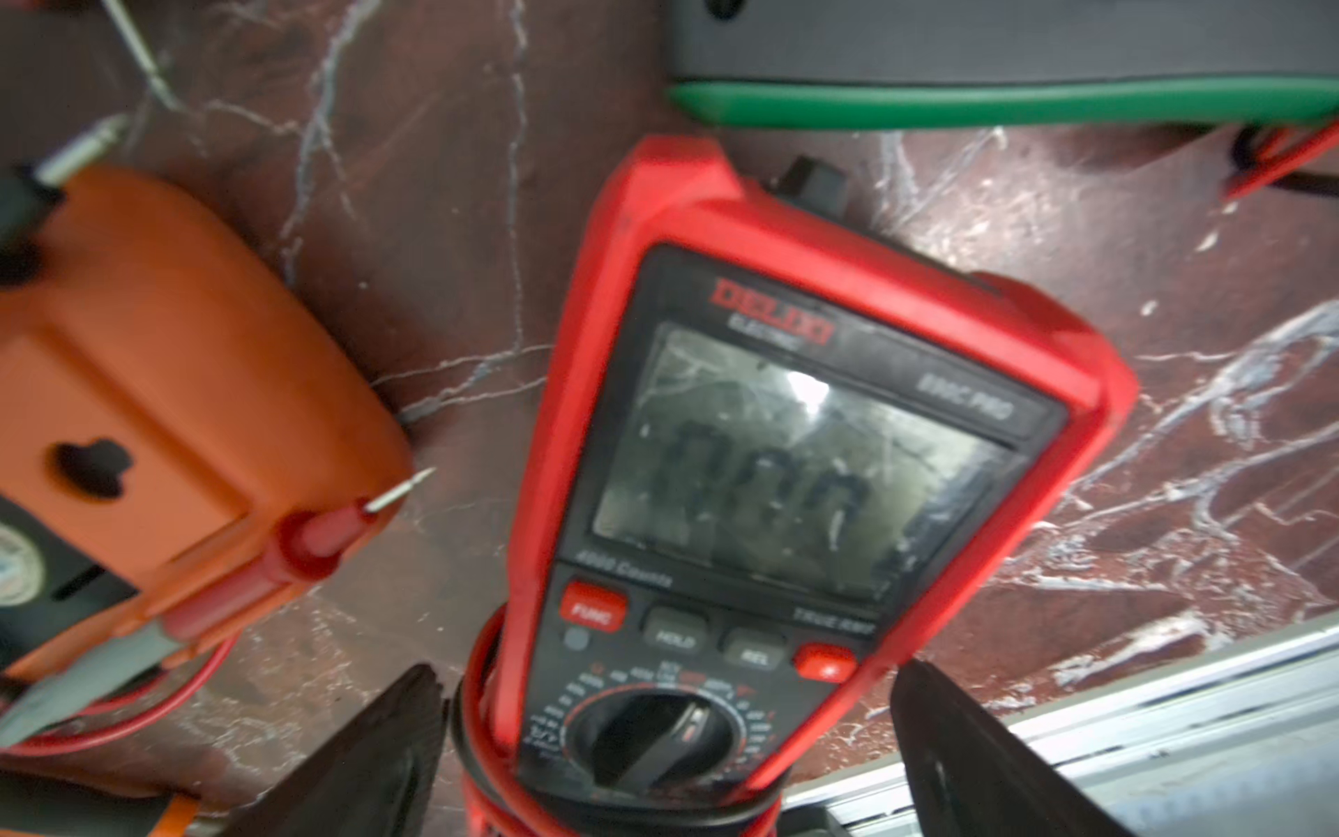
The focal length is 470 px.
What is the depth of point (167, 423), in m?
0.08
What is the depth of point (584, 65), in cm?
8.6
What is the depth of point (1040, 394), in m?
0.06
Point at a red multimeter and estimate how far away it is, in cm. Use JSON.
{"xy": [820, 413], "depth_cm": 6.4}
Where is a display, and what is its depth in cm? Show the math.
Position in the image: (825, 524)
Edges: (625, 425), (943, 540)
Apparent size = √((943 - 625)² + (540 - 425)²) = 338 px
Physical size ≈ 5.2 cm
Depth = focal length · physical size / apparent size = 470 · 5.2 / 338 = 7.2 cm
